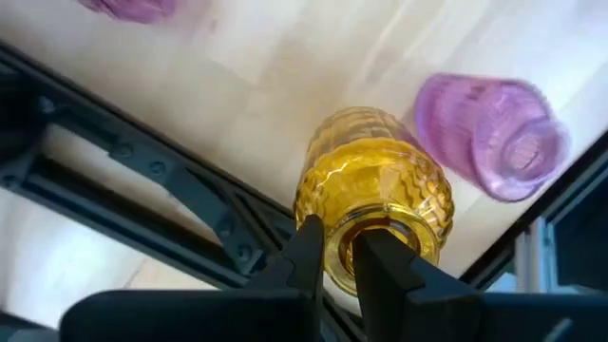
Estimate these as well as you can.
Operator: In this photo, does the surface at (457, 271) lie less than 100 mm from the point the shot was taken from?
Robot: No
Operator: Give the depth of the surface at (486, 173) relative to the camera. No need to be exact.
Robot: About 15 cm
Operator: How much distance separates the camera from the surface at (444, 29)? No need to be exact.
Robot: About 20 cm
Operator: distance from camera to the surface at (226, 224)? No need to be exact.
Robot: About 19 cm
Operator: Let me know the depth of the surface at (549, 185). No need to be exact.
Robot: About 25 cm
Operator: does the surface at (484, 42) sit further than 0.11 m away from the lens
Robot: Yes
